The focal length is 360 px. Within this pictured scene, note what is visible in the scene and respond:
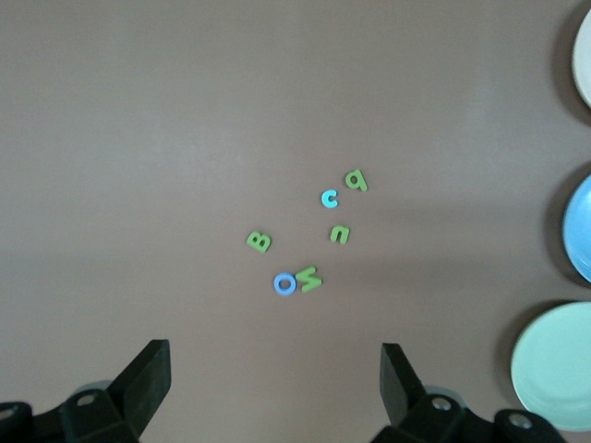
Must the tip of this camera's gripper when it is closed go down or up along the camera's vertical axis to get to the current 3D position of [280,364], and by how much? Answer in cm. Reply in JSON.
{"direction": "down", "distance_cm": 15.4}

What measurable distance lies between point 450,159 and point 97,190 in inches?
20.40

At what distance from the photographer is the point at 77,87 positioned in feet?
1.668

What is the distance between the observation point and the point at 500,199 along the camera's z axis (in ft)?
1.703

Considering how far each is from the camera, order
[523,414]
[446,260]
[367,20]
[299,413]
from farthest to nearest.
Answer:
[299,413], [446,260], [367,20], [523,414]

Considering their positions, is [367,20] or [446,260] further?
[446,260]

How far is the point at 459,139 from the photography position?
50.9 centimetres

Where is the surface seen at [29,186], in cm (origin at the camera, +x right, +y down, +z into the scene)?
(-40.1, -5.8, 52.8)

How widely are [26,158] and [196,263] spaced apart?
0.293 metres

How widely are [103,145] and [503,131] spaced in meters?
0.577

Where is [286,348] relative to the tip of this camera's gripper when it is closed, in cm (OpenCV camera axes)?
(-0.8, 12.8, 38.9)

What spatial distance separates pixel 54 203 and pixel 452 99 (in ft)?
1.967

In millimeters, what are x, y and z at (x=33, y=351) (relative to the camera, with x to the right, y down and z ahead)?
(-418, 199, 560)

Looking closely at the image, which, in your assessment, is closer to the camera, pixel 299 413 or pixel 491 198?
pixel 491 198

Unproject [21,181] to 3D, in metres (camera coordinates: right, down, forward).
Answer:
(-0.411, -0.066, 0.527)

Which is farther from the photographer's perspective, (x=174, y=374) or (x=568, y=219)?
(x=174, y=374)

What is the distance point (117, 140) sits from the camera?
1.697 feet

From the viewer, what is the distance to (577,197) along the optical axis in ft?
1.654

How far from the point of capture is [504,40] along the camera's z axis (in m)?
0.492

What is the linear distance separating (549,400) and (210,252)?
56.8cm

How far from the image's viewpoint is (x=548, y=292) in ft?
1.755

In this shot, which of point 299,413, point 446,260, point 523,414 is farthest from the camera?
point 299,413

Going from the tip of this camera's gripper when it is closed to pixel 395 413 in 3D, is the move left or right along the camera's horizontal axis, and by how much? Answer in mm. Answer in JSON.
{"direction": "right", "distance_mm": 45}

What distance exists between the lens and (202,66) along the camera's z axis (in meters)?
0.502

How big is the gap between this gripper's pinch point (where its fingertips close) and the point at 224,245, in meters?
0.385

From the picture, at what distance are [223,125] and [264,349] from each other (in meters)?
0.343

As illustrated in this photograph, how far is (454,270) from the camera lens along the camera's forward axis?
1.750 feet
